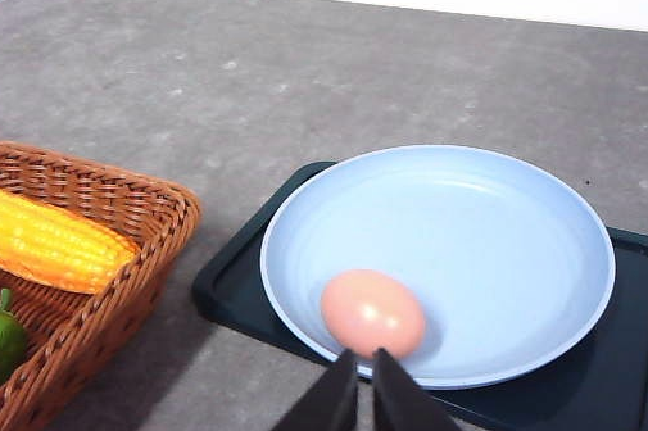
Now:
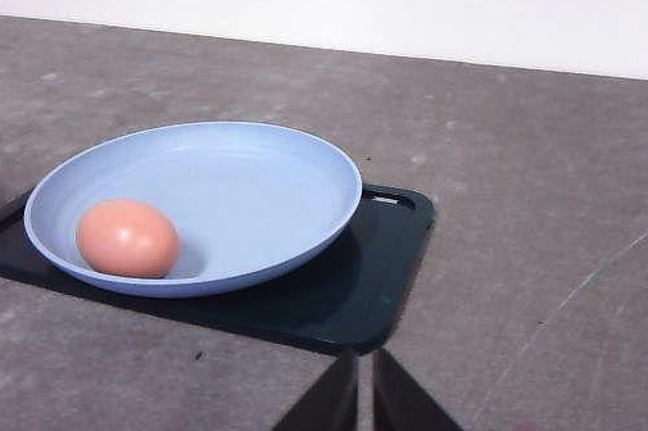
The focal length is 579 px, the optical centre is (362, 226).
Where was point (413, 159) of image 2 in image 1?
[642, 184]
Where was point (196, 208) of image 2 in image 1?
[416, 255]
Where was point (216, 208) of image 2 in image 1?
[436, 256]
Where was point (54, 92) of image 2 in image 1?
[239, 87]
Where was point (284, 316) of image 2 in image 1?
[539, 414]
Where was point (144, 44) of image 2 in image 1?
[313, 18]
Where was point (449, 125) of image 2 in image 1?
out of view
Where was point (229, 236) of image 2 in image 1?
[458, 297]
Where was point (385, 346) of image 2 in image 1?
out of view
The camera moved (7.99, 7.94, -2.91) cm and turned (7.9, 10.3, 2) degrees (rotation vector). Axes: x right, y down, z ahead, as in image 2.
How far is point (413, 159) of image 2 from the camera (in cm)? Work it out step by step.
Same point in image 1: (642, 184)
Lens distortion: small
Corrected for the turn = (642, 184) rotated by (-7.9, -10.3, -2) degrees = (522, 257)
Parallax in x = 522 - 413 = 109 px
Pixels from centre = 522 - 362 = 160 px
Depth = (focal length * move right - pixels from centre * move ahead) / parallax = (579 * 7.99 - 160 * (-2.91)) / 109 = (4626.21 - (-465.6)) / 109 = 5091.81 / 109 = 46.7 cm
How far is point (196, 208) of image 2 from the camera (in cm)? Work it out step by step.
Same point in image 1: (416, 255)
Lens distortion: small
Corrected for the turn = (416, 255) rotated by (-7.9, -10.3, -2) degrees = (314, 336)
Parallax in y = 336 - 208 = 128 px
Pixels from centre = 336 - 226 = 110 px
Depth = (focal length * move down - pixels from centre * move ahead) / parallax = (579 * 7.94 - 110 * (-2.91)) / 128 = (4597.26 - (-320.1)) / 128 = 4917.36 / 128 = 38.4 cm
